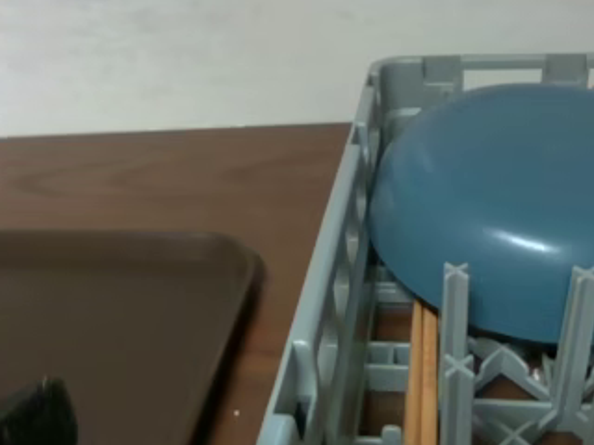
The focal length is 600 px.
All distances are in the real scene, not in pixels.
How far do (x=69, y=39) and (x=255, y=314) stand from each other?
1.213 ft

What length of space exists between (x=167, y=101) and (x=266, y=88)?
0.101 meters

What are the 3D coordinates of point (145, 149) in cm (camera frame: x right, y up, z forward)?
(-14.4, 7.2, 59.9)

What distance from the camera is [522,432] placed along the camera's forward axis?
0.255 metres

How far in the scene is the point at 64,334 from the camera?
0.380m

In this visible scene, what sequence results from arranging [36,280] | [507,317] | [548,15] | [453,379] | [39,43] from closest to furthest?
[453,379] → [507,317] → [36,280] → [548,15] → [39,43]

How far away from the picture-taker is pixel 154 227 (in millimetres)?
476

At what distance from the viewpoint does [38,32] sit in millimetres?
594

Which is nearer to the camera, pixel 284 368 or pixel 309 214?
pixel 284 368

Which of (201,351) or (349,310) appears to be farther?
(201,351)

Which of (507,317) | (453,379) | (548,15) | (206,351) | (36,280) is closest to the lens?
(453,379)

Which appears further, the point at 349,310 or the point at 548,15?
the point at 548,15

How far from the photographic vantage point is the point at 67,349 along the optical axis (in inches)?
14.48

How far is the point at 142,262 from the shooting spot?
43.5 cm

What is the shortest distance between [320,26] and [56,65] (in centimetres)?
26.3

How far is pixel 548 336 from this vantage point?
0.265m

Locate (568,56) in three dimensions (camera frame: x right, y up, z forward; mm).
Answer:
(208, 127, 438)

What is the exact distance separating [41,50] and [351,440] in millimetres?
505

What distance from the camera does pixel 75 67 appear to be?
0.609 meters

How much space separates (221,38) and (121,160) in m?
0.149

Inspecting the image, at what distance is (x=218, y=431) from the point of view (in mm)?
306

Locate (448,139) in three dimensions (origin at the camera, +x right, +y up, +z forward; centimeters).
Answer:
(8.2, 4.4, 31.7)

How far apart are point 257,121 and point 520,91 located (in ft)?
1.044
